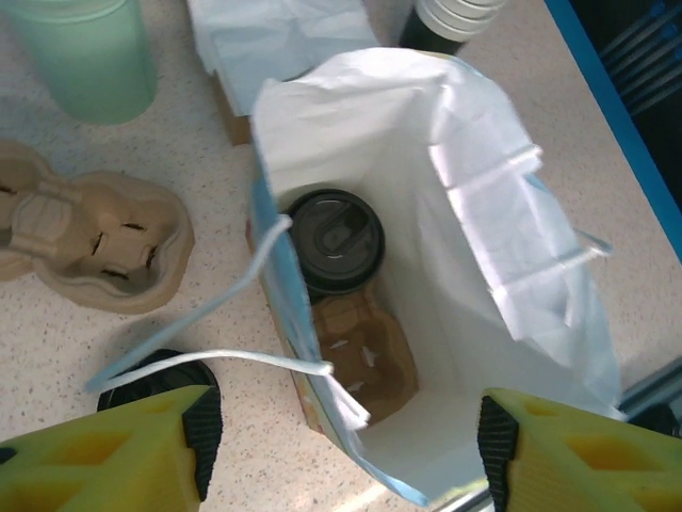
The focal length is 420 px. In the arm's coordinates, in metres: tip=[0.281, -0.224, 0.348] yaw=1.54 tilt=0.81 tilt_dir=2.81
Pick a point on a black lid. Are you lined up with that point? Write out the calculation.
Black lid: at (337, 232)
Going straight down, the gripper lands at: (245, 383)
Offset right in the image: about 0.054 m
Offset up in the image: about 0.118 m
Image right, in the arm's axes = (cos(yaw), sin(yaw)) = (cos(1.54), sin(1.54)) = (0.031, 1.000)
Image up, in the arm's axes = (-sin(yaw), cos(yaw)) = (-1.000, 0.031)
Move = offset right * image right + offset up * image up = 0.054 * (0.031, 1.000) + 0.118 * (-1.000, 0.031) = (-0.116, 0.058) m
Target = tip + move = (0.281, -0.224) + (-0.116, 0.058) = (0.165, -0.166) m
Distance to move = sqrt((-0.116)^2 + 0.058^2) = 0.130 m
Lined up (within 0.02 m)? 0.130 >= 0.02, so no
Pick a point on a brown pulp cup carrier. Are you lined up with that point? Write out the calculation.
Brown pulp cup carrier: at (360, 338)
Going straight down, the gripper lands at: (245, 383)
Offset right in the image: about 0.106 m
Offset up in the image: about 0.044 m
Image right, in the arm's axes = (cos(yaw), sin(yaw)) = (cos(1.54), sin(1.54)) = (0.031, 1.000)
Image up, in the arm's axes = (-sin(yaw), cos(yaw)) = (-1.000, 0.031)
Move = offset right * image right + offset up * image up = 0.106 * (0.031, 1.000) + 0.044 * (-1.000, 0.031) = (-0.041, 0.107) m
Target = tip + move = (0.281, -0.224) + (-0.041, 0.107) = (0.240, -0.117) m
Distance to move = sqrt((-0.041)^2 + 0.107^2) = 0.115 m
Lined up (within 0.02 m)? 0.115 >= 0.02, so no
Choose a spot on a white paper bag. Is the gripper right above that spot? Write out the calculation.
White paper bag: at (486, 285)
Going straight down, the gripper lands at: (245, 383)
Offset right in the image: about 0.128 m
Offset up in the image: about 0.062 m
Image right, in the arm's axes = (cos(yaw), sin(yaw)) = (cos(1.54), sin(1.54)) = (0.031, 1.000)
Image up, in the arm's axes = (-sin(yaw), cos(yaw)) = (-1.000, 0.031)
Move = offset right * image right + offset up * image up = 0.128 * (0.031, 1.000) + 0.062 * (-1.000, 0.031) = (-0.058, 0.130) m
Target = tip + move = (0.281, -0.224) + (-0.058, 0.130) = (0.223, -0.094) m
Distance to move = sqrt((-0.058)^2 + 0.130^2) = 0.142 m
Lined up (within 0.02 m)? 0.142 >= 0.02, so no
